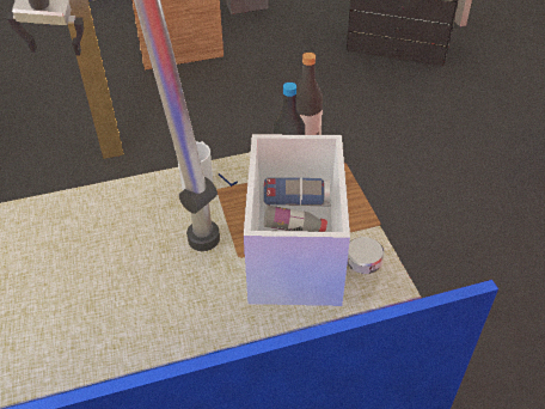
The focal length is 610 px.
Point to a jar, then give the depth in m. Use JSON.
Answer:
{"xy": [297, 191], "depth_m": 1.296}

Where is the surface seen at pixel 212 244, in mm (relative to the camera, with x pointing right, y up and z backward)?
(-138, -92, -1403)

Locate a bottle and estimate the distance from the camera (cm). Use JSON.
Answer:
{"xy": [293, 219], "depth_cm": 131.2}

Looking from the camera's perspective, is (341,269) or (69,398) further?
(341,269)

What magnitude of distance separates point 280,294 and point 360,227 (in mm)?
293

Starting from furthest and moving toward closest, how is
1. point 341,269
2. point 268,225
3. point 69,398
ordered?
point 268,225
point 341,269
point 69,398

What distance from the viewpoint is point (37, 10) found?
1.226 m

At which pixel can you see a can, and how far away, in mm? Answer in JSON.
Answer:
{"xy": [365, 255], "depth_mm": 1357}

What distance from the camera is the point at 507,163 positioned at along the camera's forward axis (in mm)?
2737

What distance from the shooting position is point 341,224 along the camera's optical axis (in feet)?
3.941

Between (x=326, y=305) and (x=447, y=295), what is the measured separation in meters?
0.342

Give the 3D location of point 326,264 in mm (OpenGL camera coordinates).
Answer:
(107, -119, -1210)

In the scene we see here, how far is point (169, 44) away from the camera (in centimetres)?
109.2

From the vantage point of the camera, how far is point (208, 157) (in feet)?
4.863

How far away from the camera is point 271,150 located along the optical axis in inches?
54.27

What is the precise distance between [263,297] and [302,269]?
0.124 meters

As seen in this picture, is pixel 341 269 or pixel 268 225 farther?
pixel 268 225

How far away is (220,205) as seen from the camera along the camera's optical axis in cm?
151.8

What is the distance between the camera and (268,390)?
1.039 metres

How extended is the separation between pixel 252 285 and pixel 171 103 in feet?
1.327
